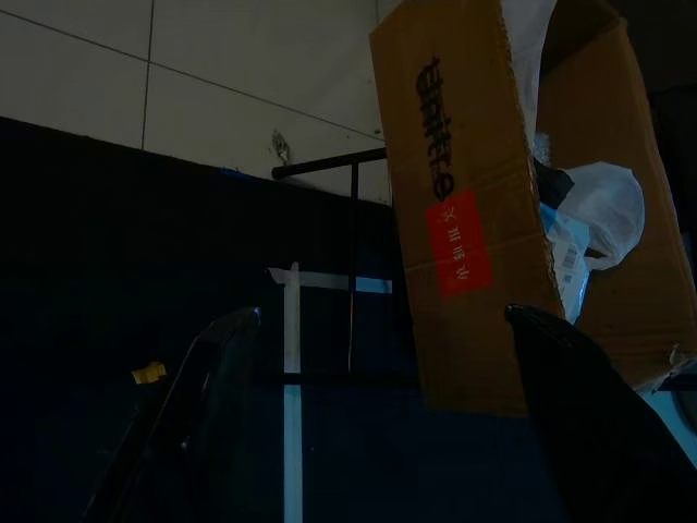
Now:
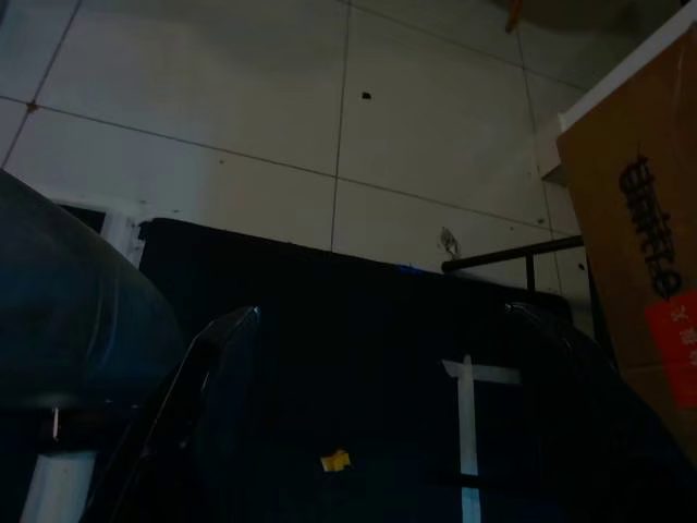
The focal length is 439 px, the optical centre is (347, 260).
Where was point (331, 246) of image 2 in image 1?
[142, 144]
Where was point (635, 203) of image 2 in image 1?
[427, 106]
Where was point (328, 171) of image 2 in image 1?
[138, 54]
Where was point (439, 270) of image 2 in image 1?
[269, 176]
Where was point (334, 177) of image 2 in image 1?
[146, 61]
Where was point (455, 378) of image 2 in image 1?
[282, 285]
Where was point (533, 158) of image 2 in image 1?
[373, 65]
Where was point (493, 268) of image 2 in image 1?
[324, 176]
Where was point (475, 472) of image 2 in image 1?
[298, 370]
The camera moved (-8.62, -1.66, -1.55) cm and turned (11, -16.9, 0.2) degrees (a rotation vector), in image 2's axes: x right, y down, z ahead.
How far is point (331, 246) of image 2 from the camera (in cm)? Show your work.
Match in image 1: (142, 144)
Lens distortion: small
Corrected for the turn = (142, 144) rotated by (-11, 16.9, -0.2) degrees = (288, 238)
Parallax in x = 288 - 331 = -43 px
Pixels from centre = 288 - 347 = -59 px
Depth = (focal length · move right - pixels from centre · move ahead) / parallax = (439 · (-8.62) - (-59) · (-1.55)) / (-43) = (-3784.18 - 91.45) / (-43) = -3875.63 / (-43) = 90.1 cm
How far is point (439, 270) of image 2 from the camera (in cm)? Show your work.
Match in image 1: (269, 176)
Lens distortion: small
Corrected for the turn = (269, 176) rotated by (-11, 16.9, -0.2) degrees = (400, 262)
Parallax in x = 400 - 439 = -39 px
Pixels from centre = 400 - 347 = 53 px
Depth = (focal length · move right - pixels from centre · move ahead) / parallax = (439 · (-8.62) - 53 · (-1.55)) / (-39) = (-3784.18 - (-82.15)) / (-39) = -3702.03 / (-39) = 94.9 cm
